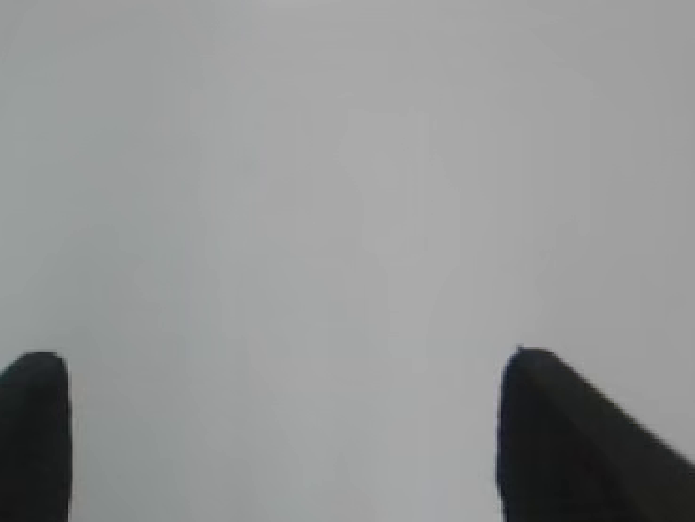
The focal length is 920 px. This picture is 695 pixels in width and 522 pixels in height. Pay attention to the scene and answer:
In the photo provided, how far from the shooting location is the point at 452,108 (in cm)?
47.1

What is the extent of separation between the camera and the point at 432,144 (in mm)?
457

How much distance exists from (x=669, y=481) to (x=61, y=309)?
336 mm

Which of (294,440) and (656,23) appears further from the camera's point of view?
(656,23)

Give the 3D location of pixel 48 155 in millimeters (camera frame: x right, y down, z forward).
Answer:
(-145, -51, 436)

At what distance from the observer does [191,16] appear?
0.498m

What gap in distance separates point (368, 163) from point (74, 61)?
0.166 metres

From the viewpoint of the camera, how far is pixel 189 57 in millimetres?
480

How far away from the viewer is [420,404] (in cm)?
37.9

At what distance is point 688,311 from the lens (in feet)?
1.353

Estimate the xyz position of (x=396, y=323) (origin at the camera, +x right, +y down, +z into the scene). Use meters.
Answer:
(0.020, 0.026, 0.399)

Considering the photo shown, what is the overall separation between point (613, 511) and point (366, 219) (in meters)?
0.341

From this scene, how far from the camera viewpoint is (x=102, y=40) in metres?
0.482

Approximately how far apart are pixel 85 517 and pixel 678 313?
0.255 m

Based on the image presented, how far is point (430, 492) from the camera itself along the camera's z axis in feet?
1.181

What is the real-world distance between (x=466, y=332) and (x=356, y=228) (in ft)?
0.223

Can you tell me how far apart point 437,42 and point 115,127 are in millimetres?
179

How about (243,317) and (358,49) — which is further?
(358,49)

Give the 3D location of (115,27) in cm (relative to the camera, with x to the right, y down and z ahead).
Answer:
(-12.6, -12.7, 48.9)

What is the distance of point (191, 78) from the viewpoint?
471mm

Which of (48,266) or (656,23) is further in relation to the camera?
(656,23)
